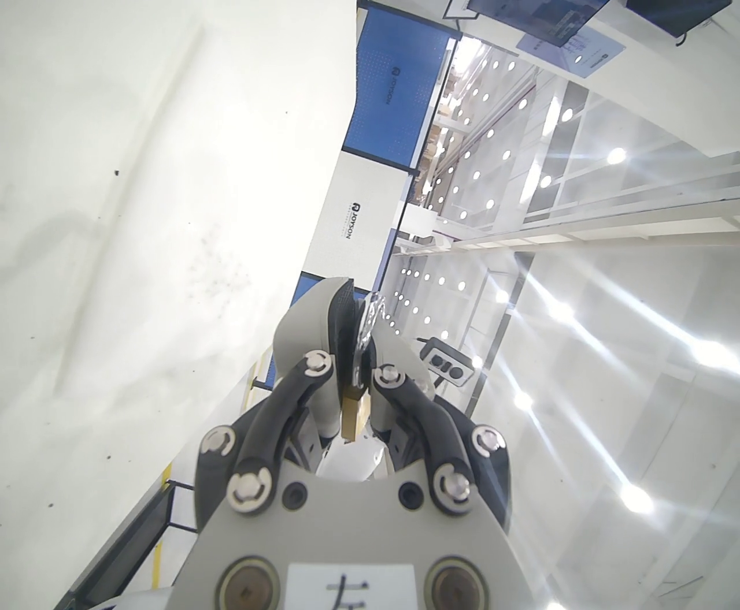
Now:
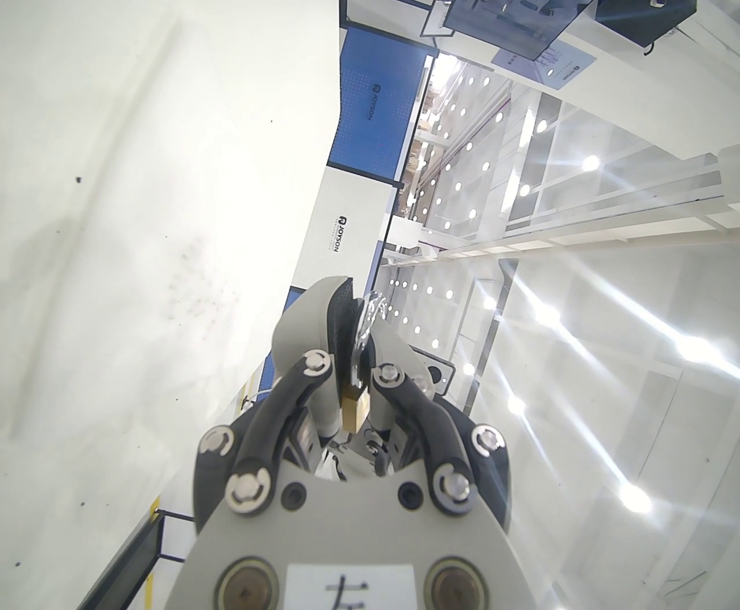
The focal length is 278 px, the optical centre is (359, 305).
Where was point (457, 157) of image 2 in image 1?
[476, 145]
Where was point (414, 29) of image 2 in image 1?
[436, 10]
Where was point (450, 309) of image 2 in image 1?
[461, 301]
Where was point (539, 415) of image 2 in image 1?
[545, 411]
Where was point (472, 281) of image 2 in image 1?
[484, 273]
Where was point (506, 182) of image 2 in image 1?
[527, 172]
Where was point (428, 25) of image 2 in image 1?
[452, 6]
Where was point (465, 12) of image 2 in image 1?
out of view
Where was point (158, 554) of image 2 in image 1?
[168, 523]
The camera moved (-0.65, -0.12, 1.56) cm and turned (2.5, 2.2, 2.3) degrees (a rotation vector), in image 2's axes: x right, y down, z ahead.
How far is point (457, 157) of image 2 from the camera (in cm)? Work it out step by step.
Same point in image 1: (476, 145)
Lens distortion: small
Without the rotation = (476, 145) rotated by (-2.5, -2.2, -2.3) degrees = (455, 159)
Disparity in x = 455 − 457 = -2 px, too small to triangulate
Estimated depth ≈ 680.2 cm
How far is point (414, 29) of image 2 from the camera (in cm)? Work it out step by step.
Same point in image 1: (436, 10)
Lens distortion: too large to triangulate
Estimated depth ≈ 240.0 cm
